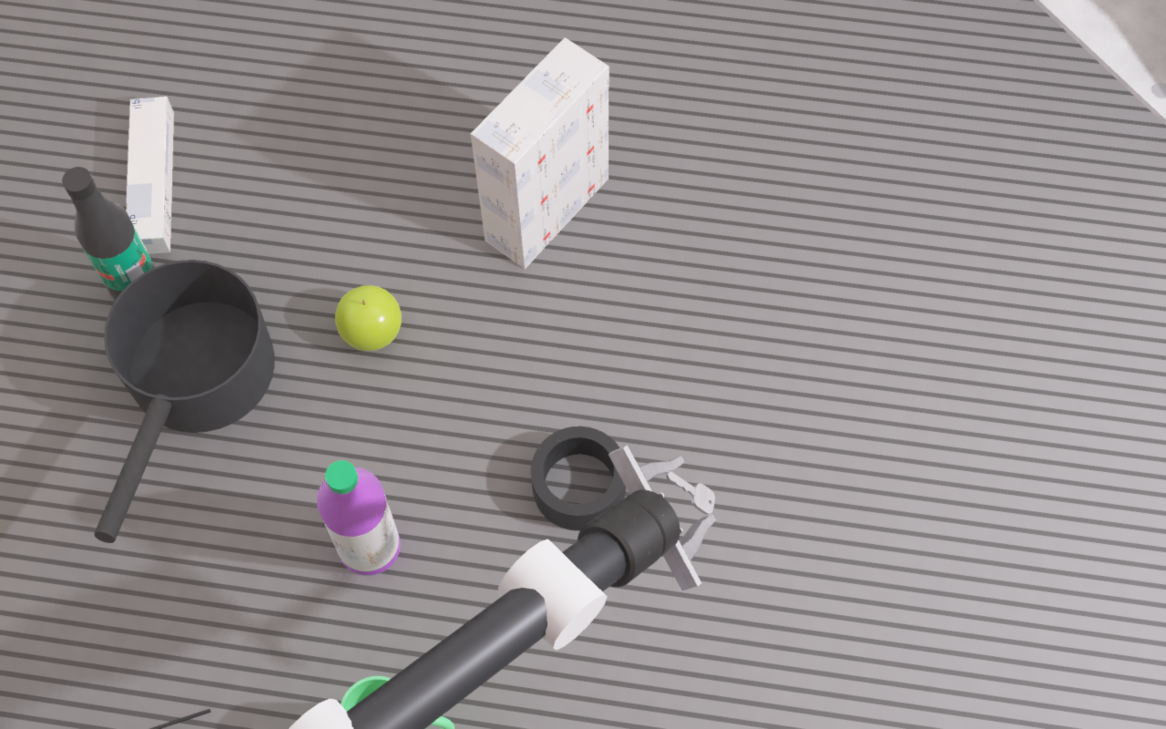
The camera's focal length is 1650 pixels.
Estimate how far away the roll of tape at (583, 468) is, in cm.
176.6
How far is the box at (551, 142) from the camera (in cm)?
190.7
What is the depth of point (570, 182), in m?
1.872
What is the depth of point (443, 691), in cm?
122.5
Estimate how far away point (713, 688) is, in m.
1.703
